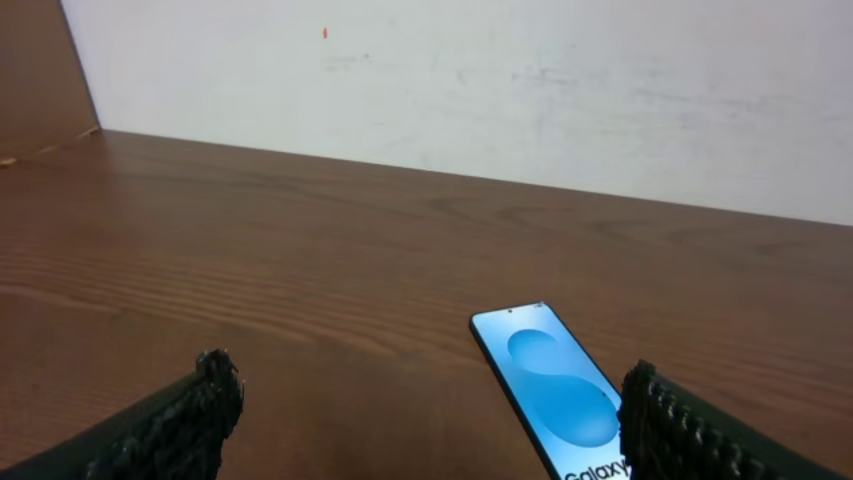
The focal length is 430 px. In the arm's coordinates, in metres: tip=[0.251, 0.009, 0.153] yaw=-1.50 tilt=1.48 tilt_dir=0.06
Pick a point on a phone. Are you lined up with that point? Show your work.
Phone: at (561, 392)
Going straight down, the gripper lands: below the image
Offset right in the image ≈ 0.107 m
Offset up in the image ≈ 0.137 m
Image right, in the arm's axes = (cos(yaw), sin(yaw)) = (cos(-1.50), sin(-1.50)) = (0.071, -0.997)
Image up, in the arm's axes = (-sin(yaw), cos(yaw)) = (0.997, 0.071)
Move = offset right × image right + offset up × image up = 0.107 × (0.071, -0.997) + 0.137 × (0.997, 0.071) = (0.144, -0.097) m
Target = tip + move = (0.251, 0.009) + (0.144, -0.097) = (0.395, -0.088) m
Distance to move = √(0.144² + (-0.097)²) = 0.174 m
Lined up (within 0.02 m)? 0.174 ≥ 0.02, so no
